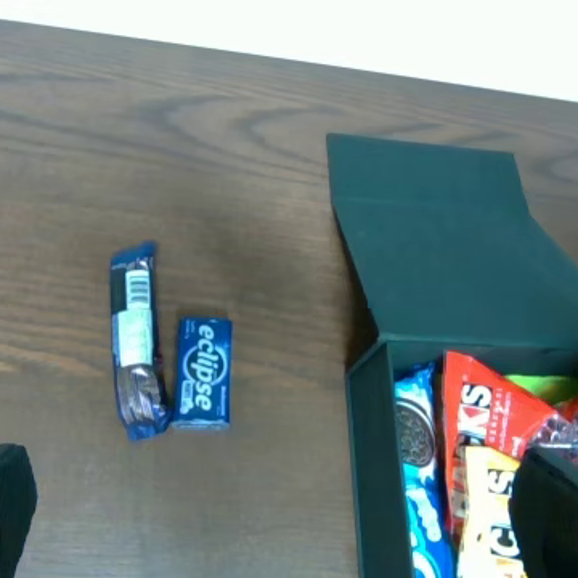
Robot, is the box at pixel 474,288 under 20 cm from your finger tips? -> no
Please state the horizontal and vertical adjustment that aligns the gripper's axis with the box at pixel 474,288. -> 15.5 cm to the right and 9.9 cm down
